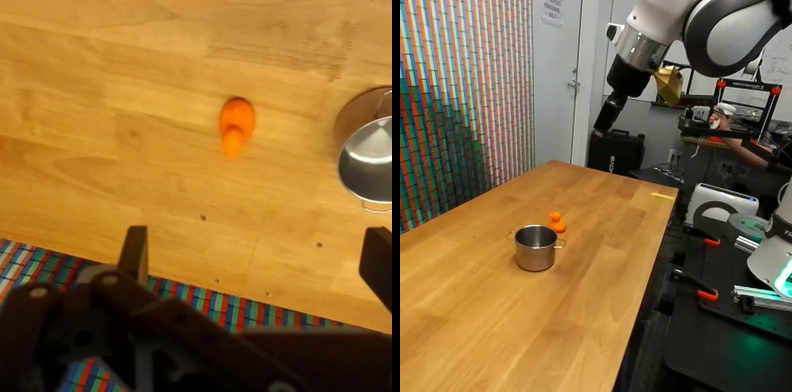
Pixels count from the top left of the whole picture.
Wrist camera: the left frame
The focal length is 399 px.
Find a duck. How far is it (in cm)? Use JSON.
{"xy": [238, 119], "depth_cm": 42.0}
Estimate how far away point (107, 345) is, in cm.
11.6
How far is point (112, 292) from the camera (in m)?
0.109
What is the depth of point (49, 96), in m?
0.487
